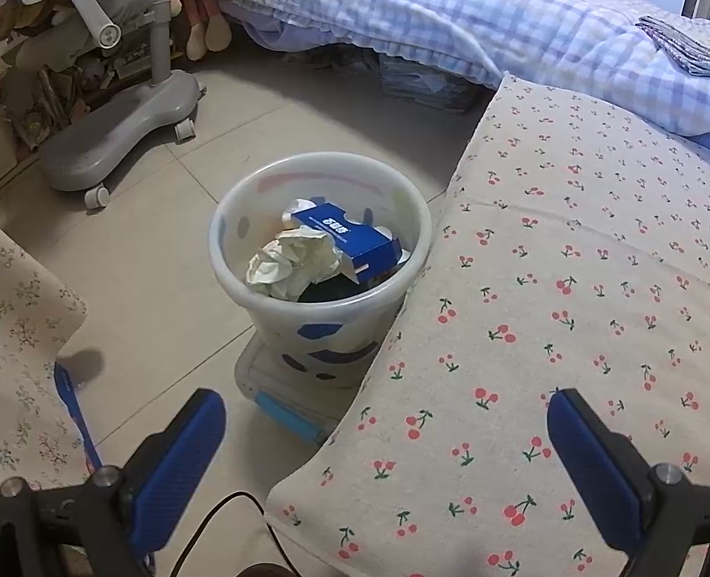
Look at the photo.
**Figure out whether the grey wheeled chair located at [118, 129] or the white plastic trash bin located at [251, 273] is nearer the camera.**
The white plastic trash bin, I think.

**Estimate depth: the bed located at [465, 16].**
About 56.9 cm.

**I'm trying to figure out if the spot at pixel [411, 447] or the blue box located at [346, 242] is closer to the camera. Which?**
Closer: the spot at pixel [411, 447]

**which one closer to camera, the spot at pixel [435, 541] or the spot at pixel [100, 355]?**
The nearer one is the spot at pixel [435, 541].

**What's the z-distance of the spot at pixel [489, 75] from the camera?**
The spot at pixel [489, 75] sits about 61.9 cm away.

